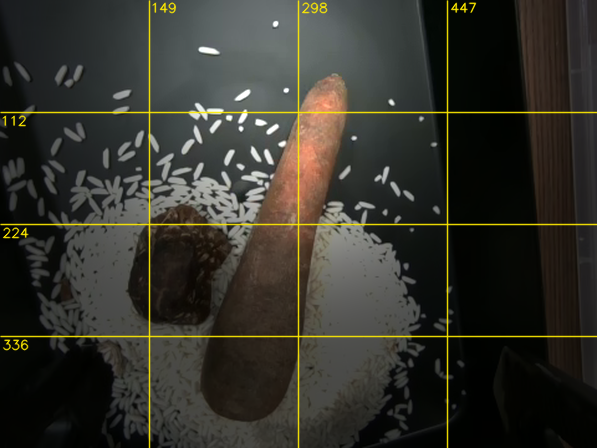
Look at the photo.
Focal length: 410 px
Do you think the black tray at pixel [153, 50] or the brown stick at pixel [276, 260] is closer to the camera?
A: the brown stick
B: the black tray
A: the brown stick
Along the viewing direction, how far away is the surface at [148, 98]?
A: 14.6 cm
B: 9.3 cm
A: 14.6 cm
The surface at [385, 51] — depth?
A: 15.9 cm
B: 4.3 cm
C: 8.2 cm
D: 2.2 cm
A: 15.9 cm
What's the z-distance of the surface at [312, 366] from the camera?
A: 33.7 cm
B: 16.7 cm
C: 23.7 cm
B: 16.7 cm
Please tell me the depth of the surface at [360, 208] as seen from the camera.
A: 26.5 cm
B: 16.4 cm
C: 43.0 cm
B: 16.4 cm
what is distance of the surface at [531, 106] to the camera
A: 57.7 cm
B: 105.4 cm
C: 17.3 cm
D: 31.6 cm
C: 17.3 cm
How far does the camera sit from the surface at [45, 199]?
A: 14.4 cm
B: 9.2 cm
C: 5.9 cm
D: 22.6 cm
A: 14.4 cm
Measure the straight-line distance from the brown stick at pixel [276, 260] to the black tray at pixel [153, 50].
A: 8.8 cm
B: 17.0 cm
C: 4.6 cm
A: 8.8 cm
